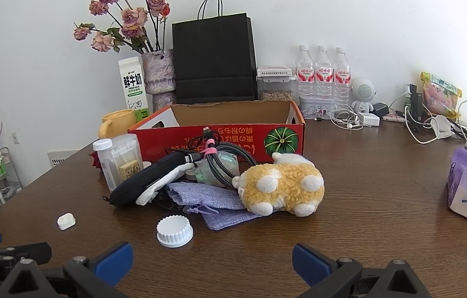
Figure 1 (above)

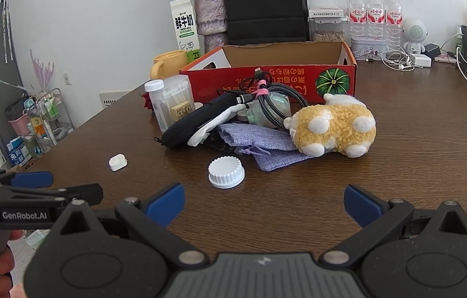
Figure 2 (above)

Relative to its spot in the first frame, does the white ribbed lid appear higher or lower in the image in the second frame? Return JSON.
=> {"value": "higher"}
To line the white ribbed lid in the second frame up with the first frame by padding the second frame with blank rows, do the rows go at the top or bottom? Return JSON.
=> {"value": "top"}
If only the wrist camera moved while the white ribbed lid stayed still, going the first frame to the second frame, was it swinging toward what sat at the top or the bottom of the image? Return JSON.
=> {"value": "the bottom"}
